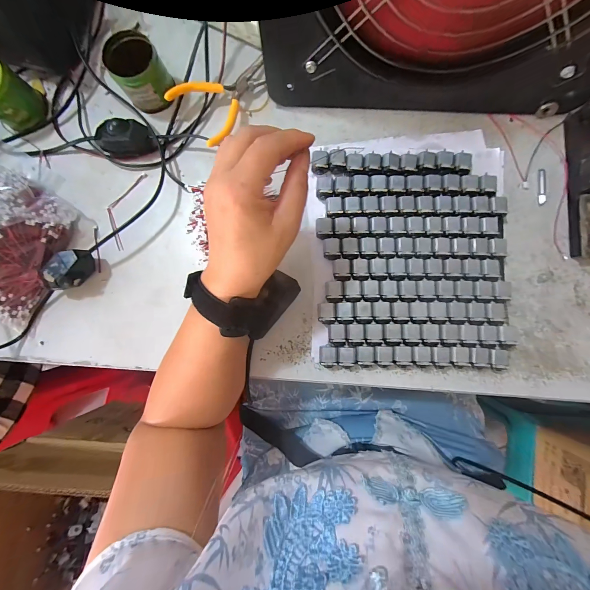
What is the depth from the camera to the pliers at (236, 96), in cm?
32.5
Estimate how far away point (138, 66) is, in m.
0.294
